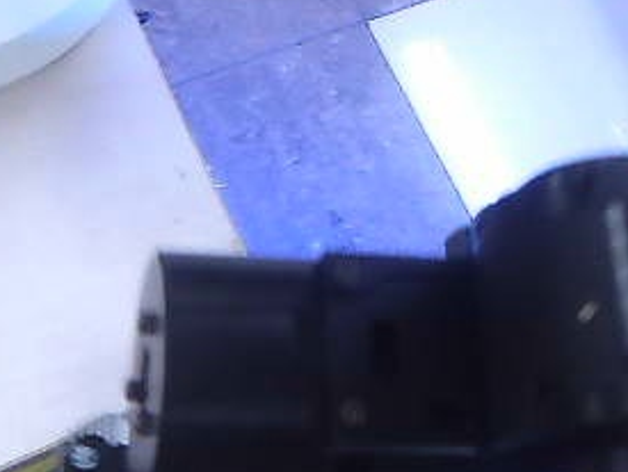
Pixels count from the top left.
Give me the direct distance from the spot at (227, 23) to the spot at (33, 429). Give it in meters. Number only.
0.98

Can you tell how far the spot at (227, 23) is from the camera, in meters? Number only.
1.31

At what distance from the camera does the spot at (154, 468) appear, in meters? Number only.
0.21

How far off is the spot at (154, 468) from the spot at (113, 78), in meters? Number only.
0.26

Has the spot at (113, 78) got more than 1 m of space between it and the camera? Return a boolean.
false

